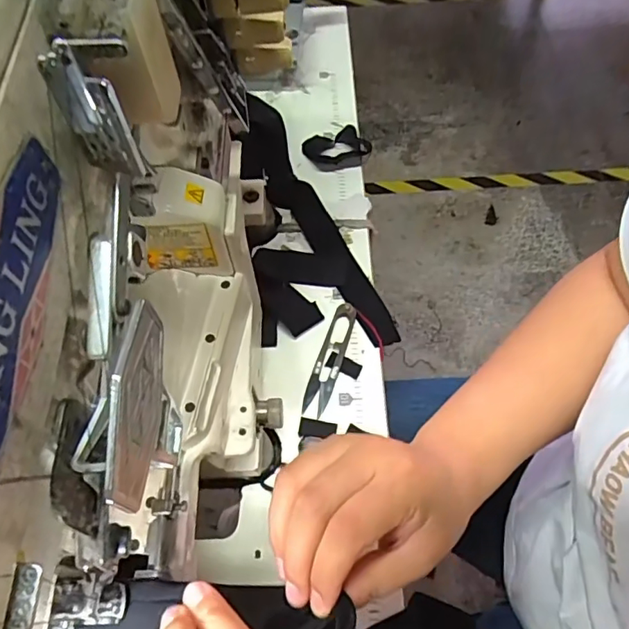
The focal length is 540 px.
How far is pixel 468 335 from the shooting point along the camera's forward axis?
1.405m

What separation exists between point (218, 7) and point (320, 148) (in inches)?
12.86

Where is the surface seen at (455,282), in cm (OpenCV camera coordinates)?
(40.3, -9.1, 152.9)

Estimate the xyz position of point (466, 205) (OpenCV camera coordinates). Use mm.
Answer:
(492, -353, 1741)

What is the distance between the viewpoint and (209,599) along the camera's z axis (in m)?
0.257

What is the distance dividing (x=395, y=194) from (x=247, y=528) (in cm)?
160.7

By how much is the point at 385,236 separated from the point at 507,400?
134.7 cm

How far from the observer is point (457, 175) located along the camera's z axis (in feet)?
6.265

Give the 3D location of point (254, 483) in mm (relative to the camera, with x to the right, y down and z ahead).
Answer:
(-45, 127, 405)

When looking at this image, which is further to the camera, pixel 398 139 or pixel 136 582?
pixel 398 139

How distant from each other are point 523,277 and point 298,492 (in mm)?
1389

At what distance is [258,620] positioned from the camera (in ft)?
0.840

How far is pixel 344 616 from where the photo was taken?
0.257 metres

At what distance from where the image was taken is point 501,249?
1.588 meters

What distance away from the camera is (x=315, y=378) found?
446 millimetres

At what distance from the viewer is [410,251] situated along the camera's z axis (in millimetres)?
1639

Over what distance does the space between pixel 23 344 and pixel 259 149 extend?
0.447 metres

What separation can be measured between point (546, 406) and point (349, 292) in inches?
7.93

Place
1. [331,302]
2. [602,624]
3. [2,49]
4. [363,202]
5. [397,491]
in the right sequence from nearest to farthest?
[2,49]
[397,491]
[602,624]
[331,302]
[363,202]

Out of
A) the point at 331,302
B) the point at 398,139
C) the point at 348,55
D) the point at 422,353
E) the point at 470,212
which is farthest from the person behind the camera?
the point at 398,139

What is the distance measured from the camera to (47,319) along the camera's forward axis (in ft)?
0.504

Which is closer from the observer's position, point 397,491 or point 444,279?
point 397,491
